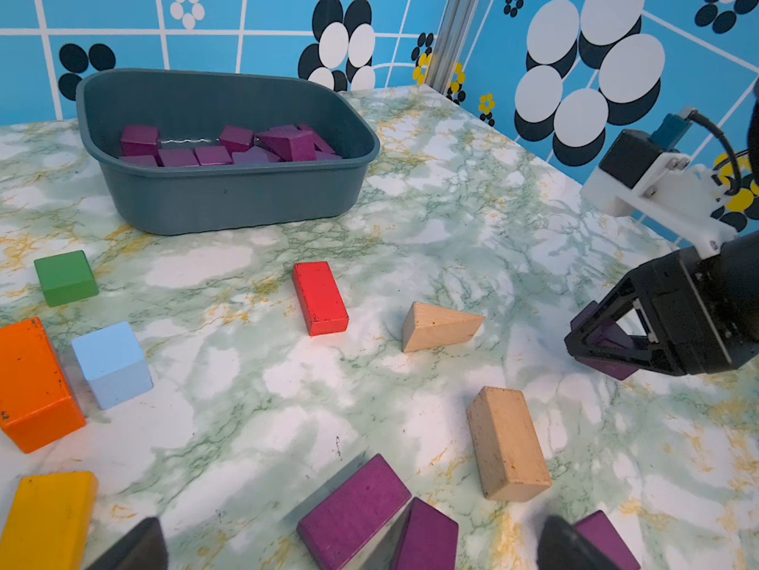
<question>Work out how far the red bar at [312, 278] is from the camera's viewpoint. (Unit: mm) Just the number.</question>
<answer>307</answer>
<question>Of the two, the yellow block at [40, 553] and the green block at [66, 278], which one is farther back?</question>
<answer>green block</answer>
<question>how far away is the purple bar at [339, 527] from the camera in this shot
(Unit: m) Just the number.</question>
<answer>0.198</answer>
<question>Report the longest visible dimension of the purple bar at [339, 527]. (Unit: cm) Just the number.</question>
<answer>6.0</answer>
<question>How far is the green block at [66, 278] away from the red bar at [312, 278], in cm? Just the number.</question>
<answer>16.9</answer>
